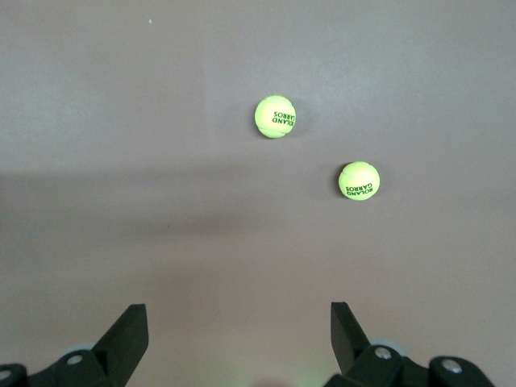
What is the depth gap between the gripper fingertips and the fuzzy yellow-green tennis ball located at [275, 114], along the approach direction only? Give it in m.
0.346 meters ahead.

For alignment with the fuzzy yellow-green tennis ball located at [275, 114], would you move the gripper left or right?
Hmm, right.

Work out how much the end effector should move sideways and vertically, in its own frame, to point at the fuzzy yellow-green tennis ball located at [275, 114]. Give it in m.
It's 0.038 meters to the right and 0.146 meters up in the gripper's frame.

